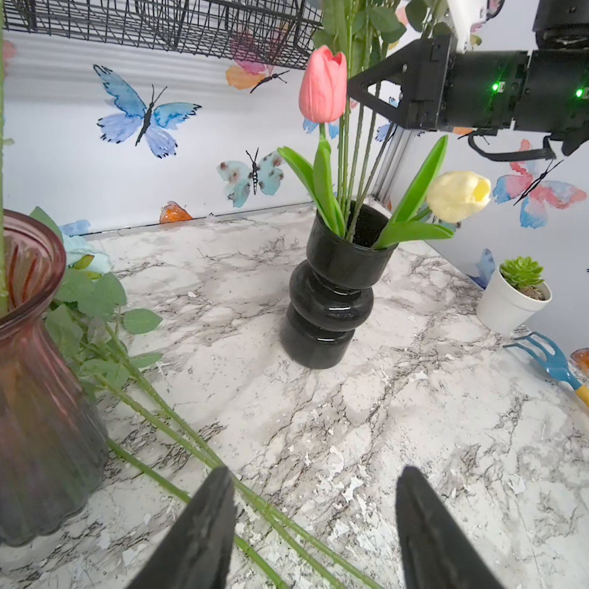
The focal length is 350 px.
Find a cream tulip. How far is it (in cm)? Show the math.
Location: (459, 192)
Edge pixels: (448, 173), (470, 215)
Span in pixels = √((470 - 448)² + (215 - 173)²) = 47 px
True span ≈ 3.1 cm
Depth = focal length × true span / span in pixels = 350 × 3.1 / 47 = 23.1 cm
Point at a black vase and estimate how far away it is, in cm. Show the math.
Location: (333, 278)
Edge pixels: (303, 365), (365, 204)
Span in pixels = √((365 - 303)² + (365 - 204)²) = 173 px
True span ≈ 19.5 cm
Depth = focal length × true span / span in pixels = 350 × 19.5 / 173 = 39.5 cm
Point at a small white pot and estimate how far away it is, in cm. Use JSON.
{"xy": [504, 308], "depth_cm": 58.1}
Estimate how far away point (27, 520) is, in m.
0.24
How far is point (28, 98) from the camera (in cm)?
40.4
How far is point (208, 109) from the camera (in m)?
0.53
